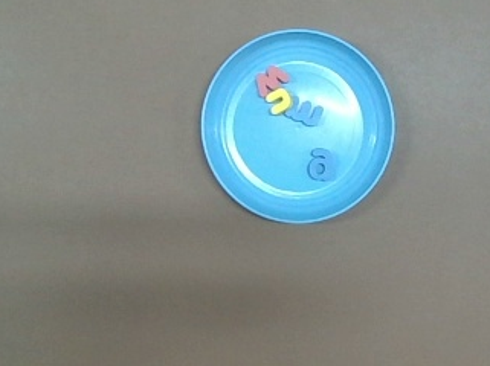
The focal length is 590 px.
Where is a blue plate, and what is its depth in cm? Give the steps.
Position in the image: (299, 125)
Edges: (202, 125), (394, 125)
Span in pixels = 394 - 202 = 192 px
Real span ≈ 19.9 cm
Distance = focal length × real span / span in pixels = 590 × 19.9 / 192 = 61.2 cm
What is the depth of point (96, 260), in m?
0.648
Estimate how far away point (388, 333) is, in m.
0.654
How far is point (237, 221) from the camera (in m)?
0.642
